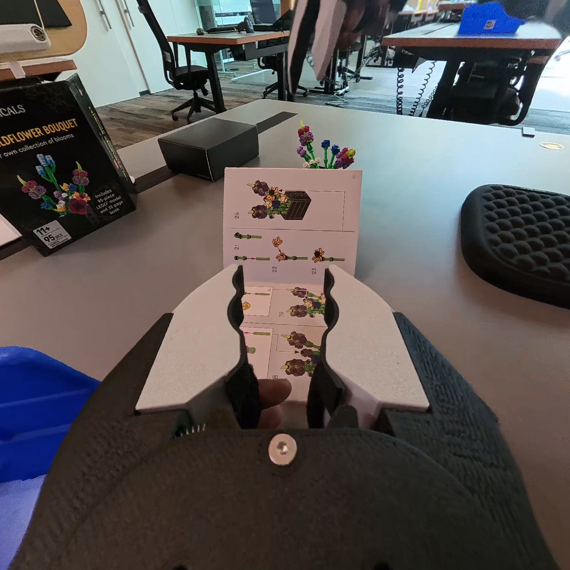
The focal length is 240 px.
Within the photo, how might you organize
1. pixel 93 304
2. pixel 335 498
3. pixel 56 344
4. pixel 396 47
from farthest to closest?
pixel 396 47 → pixel 93 304 → pixel 56 344 → pixel 335 498

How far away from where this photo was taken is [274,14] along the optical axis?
311.5 centimetres

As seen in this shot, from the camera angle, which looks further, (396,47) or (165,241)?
(396,47)

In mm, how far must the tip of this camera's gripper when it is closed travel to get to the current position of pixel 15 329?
235

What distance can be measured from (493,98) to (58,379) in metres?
2.188

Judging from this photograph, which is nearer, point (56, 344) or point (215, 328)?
point (215, 328)

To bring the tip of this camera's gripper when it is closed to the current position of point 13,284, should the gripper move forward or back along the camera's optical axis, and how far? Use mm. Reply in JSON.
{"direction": "forward", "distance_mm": 90}

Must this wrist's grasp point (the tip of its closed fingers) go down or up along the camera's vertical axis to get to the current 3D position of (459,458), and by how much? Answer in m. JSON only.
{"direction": "down", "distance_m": 0.047}

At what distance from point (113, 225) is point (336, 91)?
435.6 cm

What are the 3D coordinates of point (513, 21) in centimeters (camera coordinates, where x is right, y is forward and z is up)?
(111.4, 116.7, 128.4)

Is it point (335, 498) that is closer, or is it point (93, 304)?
point (335, 498)

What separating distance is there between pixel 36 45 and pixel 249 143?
9.95 inches

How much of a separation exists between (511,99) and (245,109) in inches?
71.53

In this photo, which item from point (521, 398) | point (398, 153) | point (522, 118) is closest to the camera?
point (521, 398)

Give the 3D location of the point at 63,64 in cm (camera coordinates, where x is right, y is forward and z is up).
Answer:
(-102.2, 110.3, 101.7)

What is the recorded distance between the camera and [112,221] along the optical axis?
0.986ft

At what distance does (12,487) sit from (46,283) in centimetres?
17.4

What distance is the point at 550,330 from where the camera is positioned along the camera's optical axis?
184 millimetres

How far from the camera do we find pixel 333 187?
205 mm

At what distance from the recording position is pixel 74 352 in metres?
0.183

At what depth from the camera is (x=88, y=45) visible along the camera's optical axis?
3204 mm

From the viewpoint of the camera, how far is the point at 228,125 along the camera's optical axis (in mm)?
398

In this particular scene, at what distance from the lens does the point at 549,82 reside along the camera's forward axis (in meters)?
3.361

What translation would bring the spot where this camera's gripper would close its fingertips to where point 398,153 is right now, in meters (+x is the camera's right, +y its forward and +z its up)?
(0.199, 0.273, 0.219)

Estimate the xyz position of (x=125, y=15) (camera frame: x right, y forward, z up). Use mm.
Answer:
(-2236, 3345, 3768)

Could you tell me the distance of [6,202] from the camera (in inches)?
8.63

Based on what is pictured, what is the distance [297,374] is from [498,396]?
0.130m
